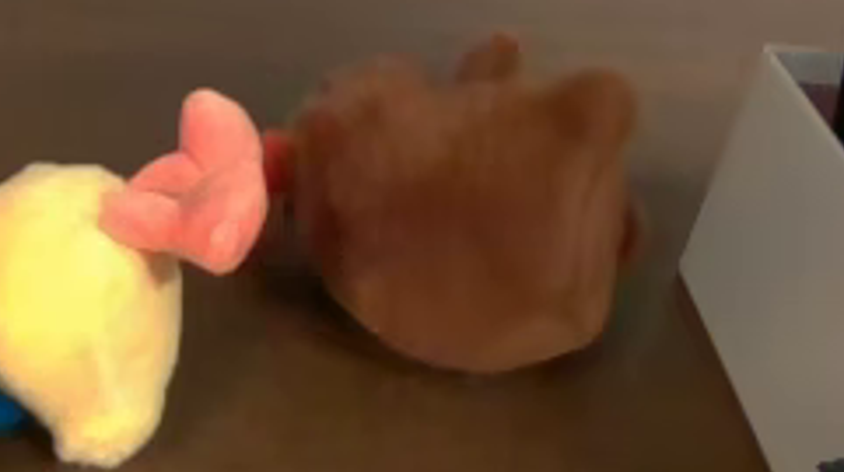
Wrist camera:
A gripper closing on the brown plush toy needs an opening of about ten centimetres.
